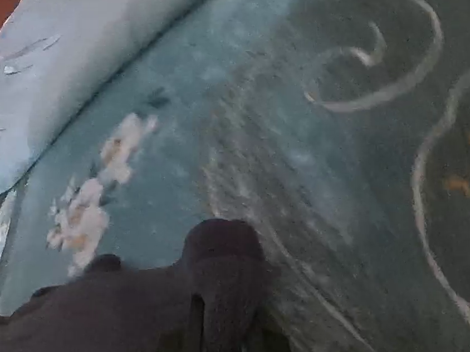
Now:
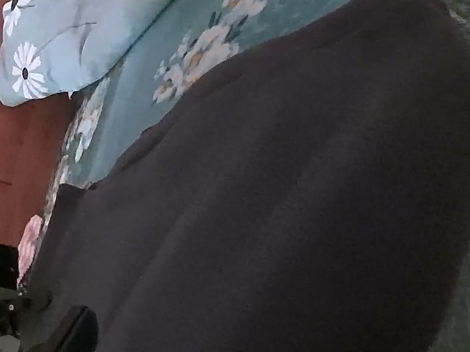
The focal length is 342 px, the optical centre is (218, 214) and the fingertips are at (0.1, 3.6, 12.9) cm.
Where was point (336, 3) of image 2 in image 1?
[182, 201]
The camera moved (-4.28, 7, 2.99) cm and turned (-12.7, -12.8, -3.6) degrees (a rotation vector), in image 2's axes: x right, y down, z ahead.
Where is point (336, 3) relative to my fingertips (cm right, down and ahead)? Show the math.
In image 1: (182, 201)
Lens distortion: too large to triangulate
Depth by eye: about 15.9 cm
Right of the camera: about 6.8 cm
Down from the camera: about -12.1 cm
Offset = (right, down, depth) - fingertips = (6.8, -12.1, 15.9) - (0.1, 3.6, 12.9) = (6.7, -15.7, 3.0) cm
Between the fingers? no
